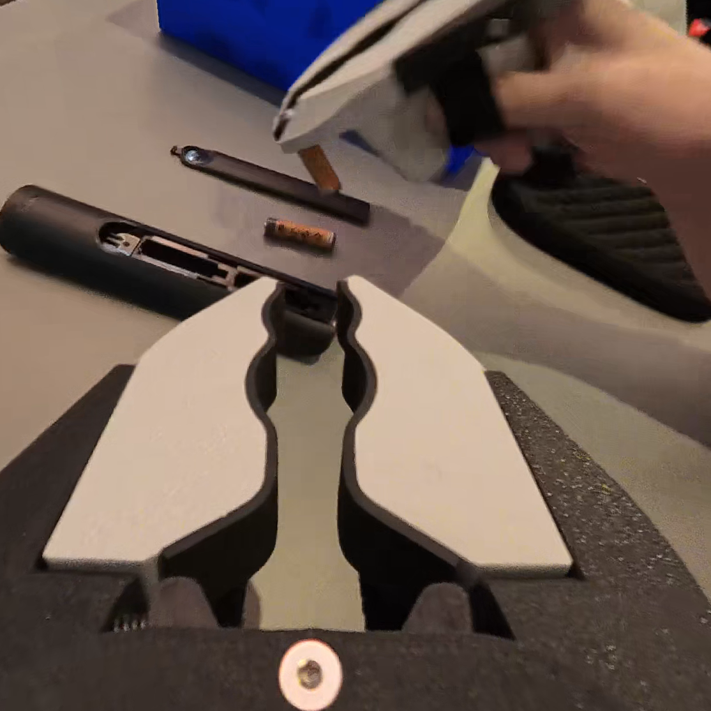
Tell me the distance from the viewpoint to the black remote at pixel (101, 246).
239 mm
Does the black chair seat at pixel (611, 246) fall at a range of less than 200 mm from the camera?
no
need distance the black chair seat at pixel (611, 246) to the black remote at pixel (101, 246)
332 mm
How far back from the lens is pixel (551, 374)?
317 mm
